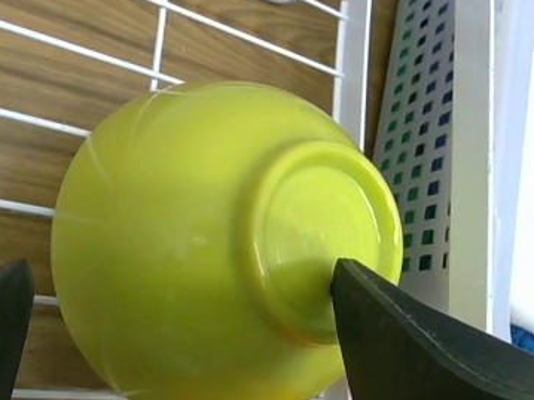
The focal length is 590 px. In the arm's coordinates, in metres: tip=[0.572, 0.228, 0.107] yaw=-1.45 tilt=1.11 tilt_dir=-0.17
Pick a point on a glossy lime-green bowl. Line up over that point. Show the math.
Glossy lime-green bowl: at (214, 201)
Spot straight below the gripper: (179, 275)
Error right in the image ≈ 0.001 m
Error up in the image ≈ 0.016 m
Image right, in the arm's axes = (cos(yaw), sin(yaw)) = (cos(-1.45), sin(-1.45)) = (0.121, -0.993)
Image up, in the arm's axes = (-sin(yaw), cos(yaw)) = (0.993, 0.121)
Move = error right · image right + error up · image up = 0.001 · (0.121, -0.993) + 0.016 · (0.993, 0.121) = (0.016, 0.001) m
New position = tip + move = (0.572, 0.228) + (0.016, 0.001) = (0.588, 0.229) m
Distance to move = √(0.016² + 0.001²) = 0.016 m
Lined up before moving (within 0.02 m)? 0.016 < 0.02, so yes
